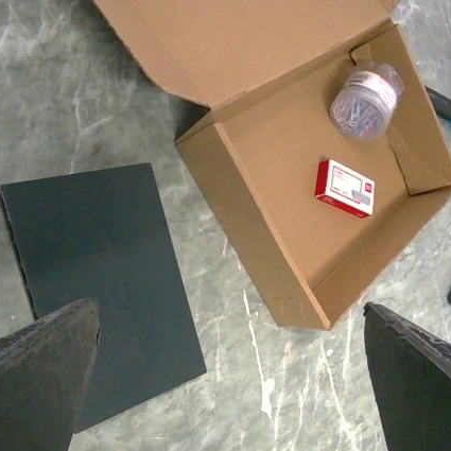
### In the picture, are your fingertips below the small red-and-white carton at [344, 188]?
Yes.

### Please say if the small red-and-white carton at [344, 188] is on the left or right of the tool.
Pretty sure it's right.

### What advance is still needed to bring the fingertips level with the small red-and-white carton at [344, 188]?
260 mm or so.

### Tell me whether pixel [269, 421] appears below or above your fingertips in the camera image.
In the camera image, pixel [269, 421] is below the fingertips.

